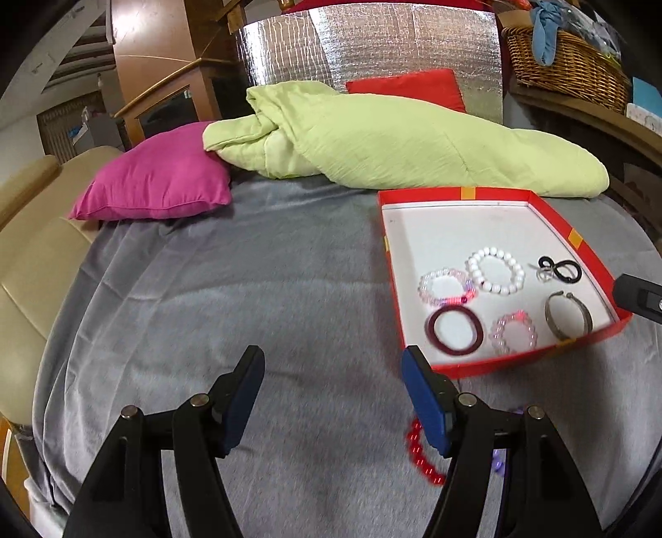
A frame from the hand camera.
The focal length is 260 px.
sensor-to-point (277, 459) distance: 0.142 metres.
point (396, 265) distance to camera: 0.266 metres.
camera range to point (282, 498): 0.119 metres.
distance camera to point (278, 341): 0.224 metres.
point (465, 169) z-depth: 0.364 metres.
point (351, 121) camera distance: 0.359 metres.
